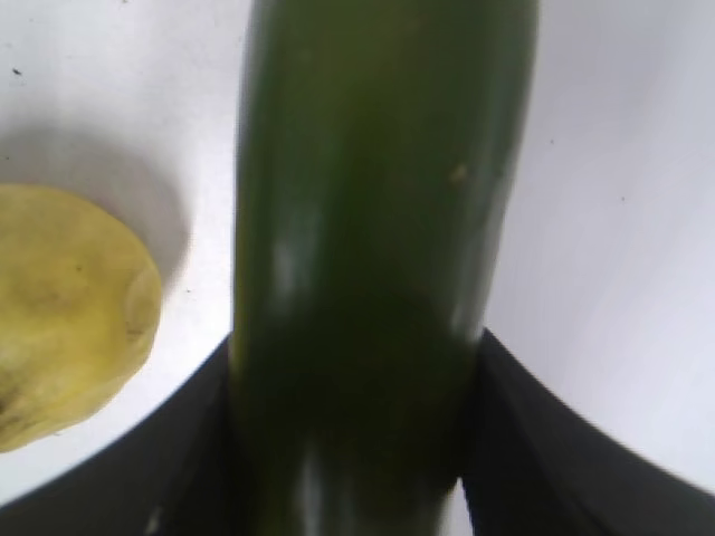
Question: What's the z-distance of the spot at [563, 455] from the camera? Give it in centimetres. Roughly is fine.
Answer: From where the picture was taken, the spot at [563, 455] is about 7 cm away.

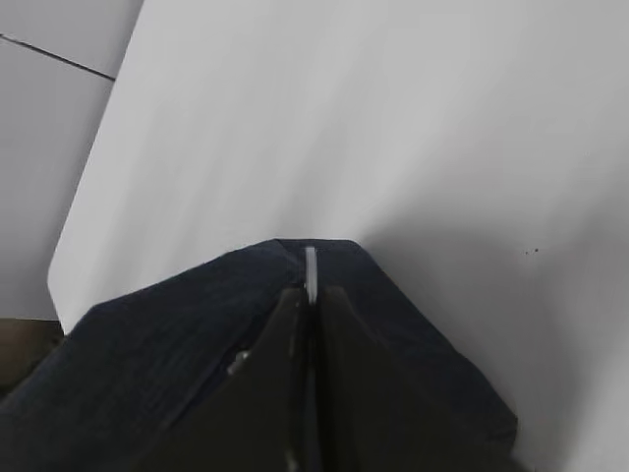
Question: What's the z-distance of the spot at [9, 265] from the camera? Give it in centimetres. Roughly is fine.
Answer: From where the picture was taken, the spot at [9, 265] is about 72 cm away.

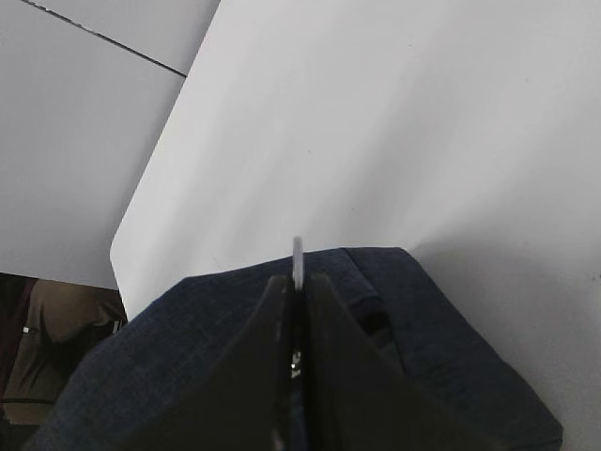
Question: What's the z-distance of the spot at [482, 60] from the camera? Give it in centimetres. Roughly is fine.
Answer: From where the picture was taken, the spot at [482, 60] is about 30 cm away.

